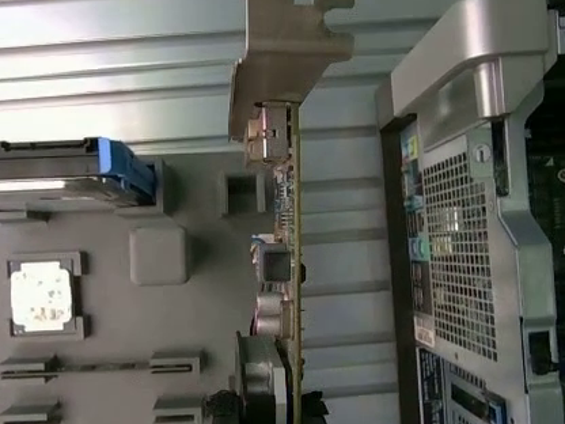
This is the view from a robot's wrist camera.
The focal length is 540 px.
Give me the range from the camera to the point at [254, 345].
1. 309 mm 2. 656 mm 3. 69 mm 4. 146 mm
4. 146 mm
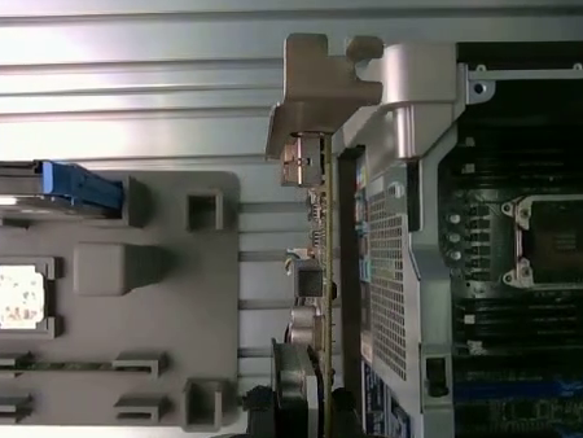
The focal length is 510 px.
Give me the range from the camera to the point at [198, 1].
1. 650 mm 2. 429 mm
2. 429 mm
